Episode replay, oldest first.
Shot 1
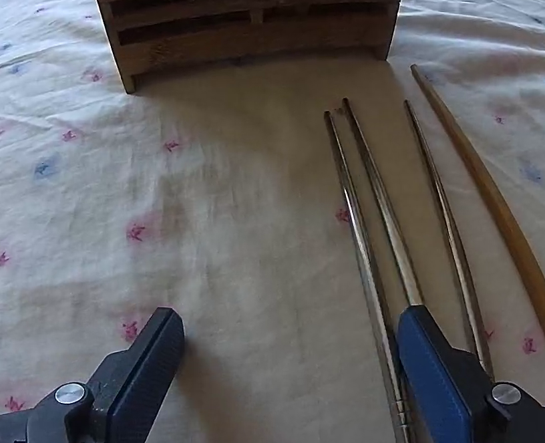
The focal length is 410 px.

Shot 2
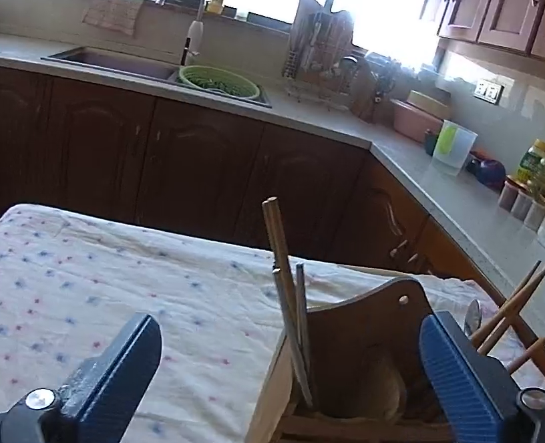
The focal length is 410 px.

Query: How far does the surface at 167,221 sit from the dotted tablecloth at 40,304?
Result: Approx. 102.7 cm.
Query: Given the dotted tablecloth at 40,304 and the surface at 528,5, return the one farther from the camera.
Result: The surface at 528,5.
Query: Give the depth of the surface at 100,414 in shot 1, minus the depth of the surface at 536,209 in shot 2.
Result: -90.9 cm.
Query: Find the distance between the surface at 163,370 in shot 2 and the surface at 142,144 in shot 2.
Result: Approx. 101.9 cm.
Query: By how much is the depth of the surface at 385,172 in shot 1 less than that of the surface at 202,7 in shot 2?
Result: 133.1 cm.
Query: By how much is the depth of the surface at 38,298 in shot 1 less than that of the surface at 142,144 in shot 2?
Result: 112.7 cm.
